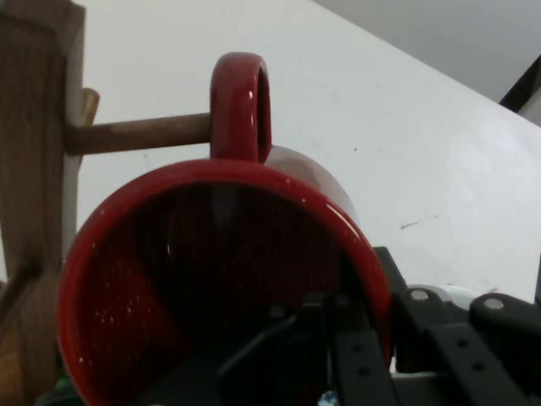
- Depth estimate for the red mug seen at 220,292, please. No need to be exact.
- From where the picture was taken, the red mug seen at 220,292 is about 9 inches away.
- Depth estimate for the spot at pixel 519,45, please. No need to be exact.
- From where the picture was taken, the spot at pixel 519,45 is about 43 inches away.
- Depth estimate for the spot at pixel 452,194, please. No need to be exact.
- From where the picture was taken, the spot at pixel 452,194 is about 25 inches away.
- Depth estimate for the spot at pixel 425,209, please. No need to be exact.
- From where the picture was taken, the spot at pixel 425,209 is about 24 inches away.
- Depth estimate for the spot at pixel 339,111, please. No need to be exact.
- From where the picture was taken, the spot at pixel 339,111 is about 26 inches away.
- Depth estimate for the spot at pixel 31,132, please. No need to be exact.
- From where the picture was taken, the spot at pixel 31,132 is about 8 inches away.
